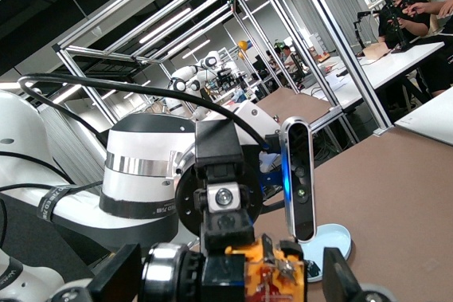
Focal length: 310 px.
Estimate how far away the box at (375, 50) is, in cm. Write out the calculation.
Actual size ~ 18.0 cm
Edge pixels: (365, 57), (385, 45)
Size in the image = sqrt((385 - 365)**2 + (57 - 45)**2) = 23 px
Distance from the camera = focal length * actual size / size in the image = 310 * 18.0 / 23 = 242.6 cm
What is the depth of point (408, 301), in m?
0.55
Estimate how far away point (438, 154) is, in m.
0.88
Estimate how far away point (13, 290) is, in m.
0.57
